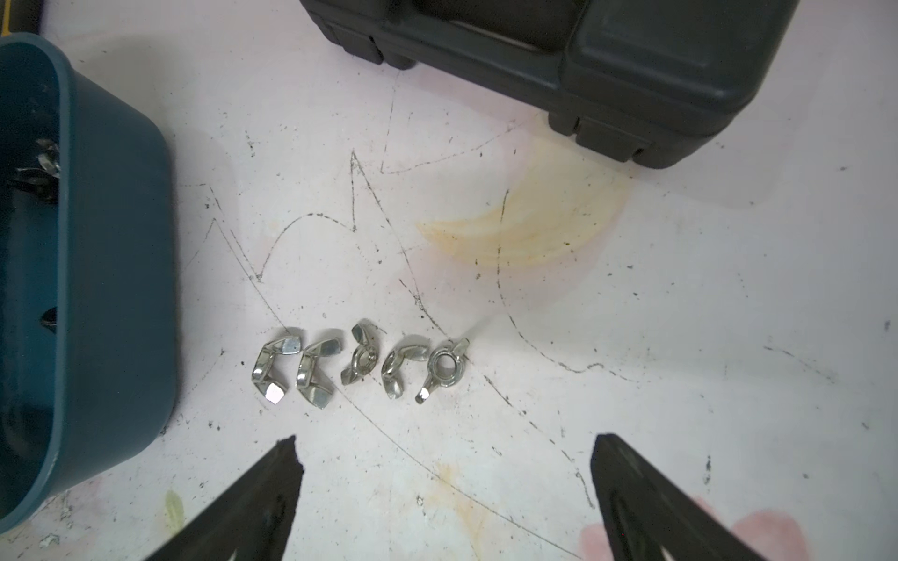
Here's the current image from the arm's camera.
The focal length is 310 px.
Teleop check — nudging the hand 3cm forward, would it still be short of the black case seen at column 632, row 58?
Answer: yep
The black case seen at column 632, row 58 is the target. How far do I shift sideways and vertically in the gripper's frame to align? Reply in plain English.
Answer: Aligning the claw with the black case seen at column 632, row 58 in the gripper frame takes 0.070m right and 0.103m up.
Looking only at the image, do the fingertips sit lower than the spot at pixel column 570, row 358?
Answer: Yep.
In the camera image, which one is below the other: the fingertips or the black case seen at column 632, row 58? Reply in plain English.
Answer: The fingertips appear below the black case seen at column 632, row 58 in the camera image.
